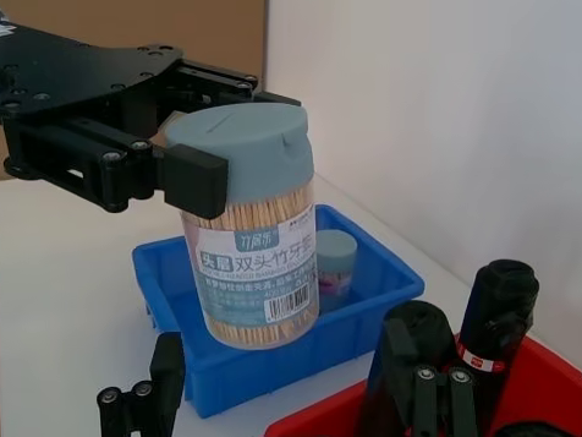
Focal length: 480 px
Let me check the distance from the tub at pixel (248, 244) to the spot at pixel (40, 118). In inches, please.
3 inches.
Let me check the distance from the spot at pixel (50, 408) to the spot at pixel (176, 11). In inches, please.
24 inches.
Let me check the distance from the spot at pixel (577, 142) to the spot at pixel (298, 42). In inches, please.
18 inches.
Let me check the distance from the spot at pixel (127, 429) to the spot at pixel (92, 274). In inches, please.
18 inches.
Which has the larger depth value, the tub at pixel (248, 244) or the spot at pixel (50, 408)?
The spot at pixel (50, 408).
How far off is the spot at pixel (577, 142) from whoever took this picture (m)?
0.44 metres.
